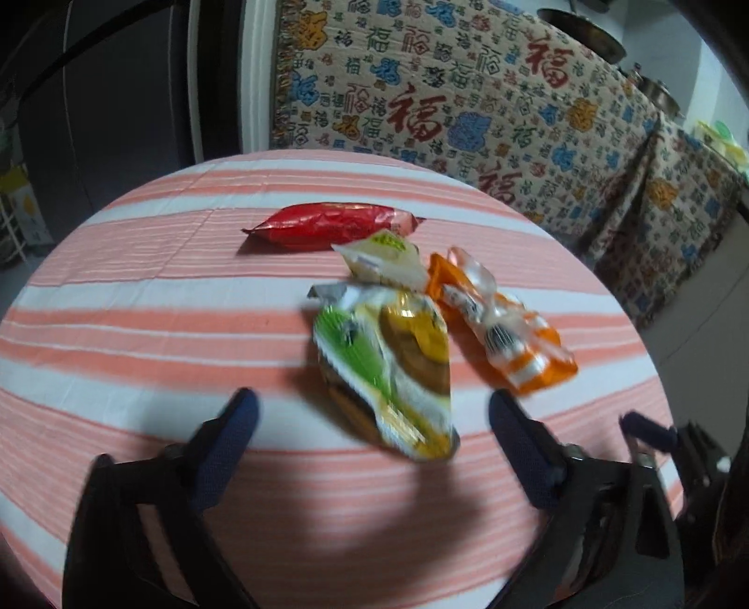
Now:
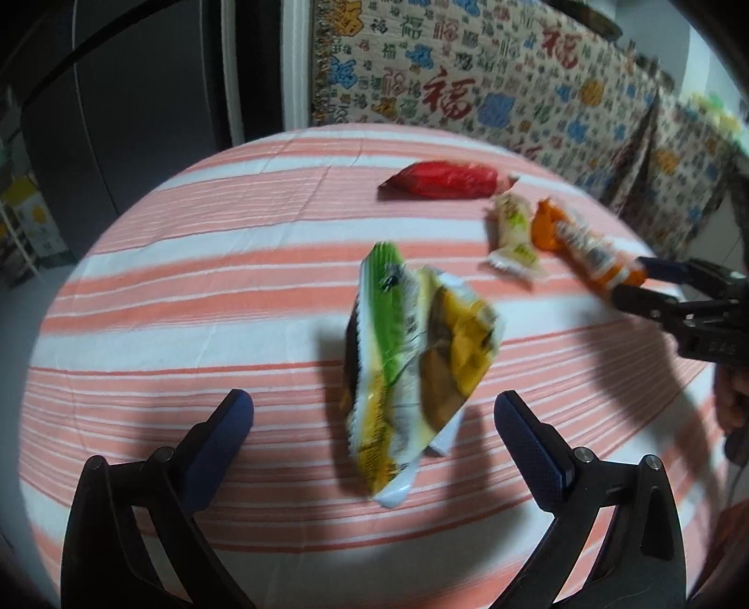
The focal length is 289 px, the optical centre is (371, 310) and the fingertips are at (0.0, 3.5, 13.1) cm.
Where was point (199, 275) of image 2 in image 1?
[74, 328]
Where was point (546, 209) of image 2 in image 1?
[436, 266]
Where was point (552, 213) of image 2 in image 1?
[442, 272]
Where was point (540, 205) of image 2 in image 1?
[432, 259]
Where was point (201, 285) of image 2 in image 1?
[73, 338]
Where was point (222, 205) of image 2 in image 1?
[114, 252]
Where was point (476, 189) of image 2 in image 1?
[359, 235]
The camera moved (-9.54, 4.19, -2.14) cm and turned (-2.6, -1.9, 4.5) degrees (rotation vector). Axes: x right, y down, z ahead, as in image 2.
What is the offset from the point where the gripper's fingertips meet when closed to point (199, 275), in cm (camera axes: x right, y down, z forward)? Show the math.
Match in image 1: (74, 328)
Lens distortion: too large to triangulate
Depth ≈ 14.4 cm
Right of the camera ≈ -9.9 cm
Down from the camera ≈ -2.0 cm
Offset = (right, down, depth) − fingertips = (-9.9, -2.0, 14.4) − (0.0, 3.5, 13.1) = (-9.9, -5.5, 1.3) cm
Between the fingers? no
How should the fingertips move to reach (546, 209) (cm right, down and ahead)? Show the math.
Match in image 1: (436, 266)
Lens distortion: too large to triangulate
Depth ≈ 18.5 cm
Right of the camera ≈ 13.6 cm
Down from the camera ≈ -7.8 cm
Offset = (right, down, depth) − fingertips = (13.6, -7.8, 18.5) − (0.0, 3.5, 13.1) = (13.6, -11.3, 5.4) cm
Between the fingers? no
